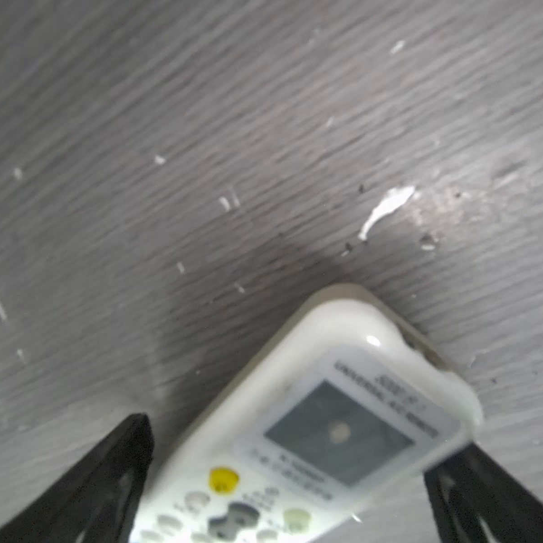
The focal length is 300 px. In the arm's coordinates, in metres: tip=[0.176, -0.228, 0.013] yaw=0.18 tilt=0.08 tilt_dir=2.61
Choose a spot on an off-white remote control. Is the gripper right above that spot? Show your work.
Off-white remote control: at (347, 408)
Spot straight below the gripper: (278, 435)
Gap right in the image: about 0.016 m
Gap up in the image: about 0.029 m
Image right, in the arm's axes = (cos(yaw), sin(yaw)) = (cos(0.18), sin(0.18)) = (0.984, 0.179)
Image up, in the arm's axes = (-sin(yaw), cos(yaw)) = (-0.179, 0.984)
Move = gap right * image right + gap up * image up = 0.016 * (0.984, 0.179) + 0.029 * (-0.179, 0.984) = (0.011, 0.031) m
New position = tip + move = (0.176, -0.228) + (0.011, 0.031) = (0.187, -0.197) m
Length of the move = sqrt(0.011^2 + 0.031^2) = 0.033 m
Lined up (within 0.02 m)? 0.033 >= 0.02, so no
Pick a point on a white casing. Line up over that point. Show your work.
White casing: at (340, 315)
Spot straight below the gripper: (278, 435)
Gap right in the image: about 0.013 m
Gap up in the image: about 0.050 m
Image right, in the arm's axes = (cos(yaw), sin(yaw)) = (cos(0.18), sin(0.18)) = (0.984, 0.179)
Image up, in the arm's axes = (-sin(yaw), cos(yaw)) = (-0.179, 0.984)
Move = gap right * image right + gap up * image up = 0.013 * (0.984, 0.179) + 0.050 * (-0.179, 0.984) = (0.004, 0.052) m
New position = tip + move = (0.176, -0.228) + (0.004, 0.052) = (0.180, -0.176) m
Length of the move = sqrt(0.004^2 + 0.052^2) = 0.052 m
Lined up to begin with (within 0.02 m)? 0.052 >= 0.02, so no
